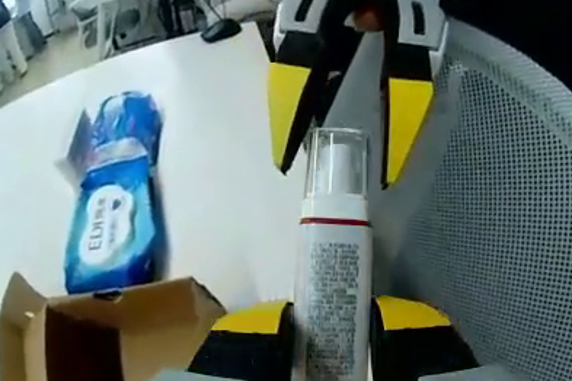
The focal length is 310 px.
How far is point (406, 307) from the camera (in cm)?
9.5
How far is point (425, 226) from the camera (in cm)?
26.3
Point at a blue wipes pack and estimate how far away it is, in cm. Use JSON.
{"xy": [106, 226], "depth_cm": 26.7}
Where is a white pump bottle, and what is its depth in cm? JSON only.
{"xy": [332, 290], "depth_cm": 10.1}
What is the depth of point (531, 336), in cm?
16.4
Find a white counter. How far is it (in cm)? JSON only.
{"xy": [213, 154], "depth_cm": 39.1}
